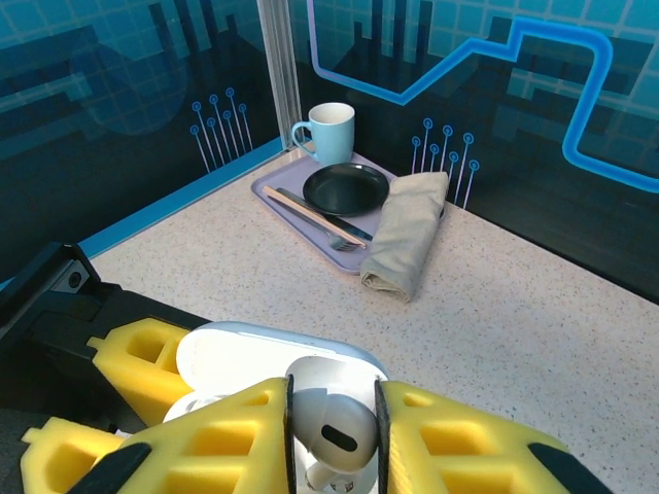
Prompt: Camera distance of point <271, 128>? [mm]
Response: 887

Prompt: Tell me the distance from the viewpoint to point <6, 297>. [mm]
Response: 126

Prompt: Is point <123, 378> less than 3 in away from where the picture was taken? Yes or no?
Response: No

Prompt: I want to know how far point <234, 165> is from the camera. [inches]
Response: 33.2

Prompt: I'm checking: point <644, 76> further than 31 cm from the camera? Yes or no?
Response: Yes

